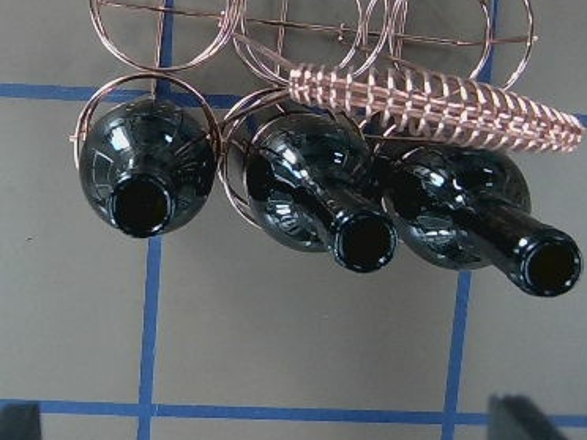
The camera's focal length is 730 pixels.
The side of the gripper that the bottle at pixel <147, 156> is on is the left.
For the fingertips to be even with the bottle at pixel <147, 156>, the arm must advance 19.0 cm.
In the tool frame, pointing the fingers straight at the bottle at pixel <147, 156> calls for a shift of 4.0 cm to the left and 3.6 cm up.
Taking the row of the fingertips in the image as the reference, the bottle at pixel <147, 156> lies above it.
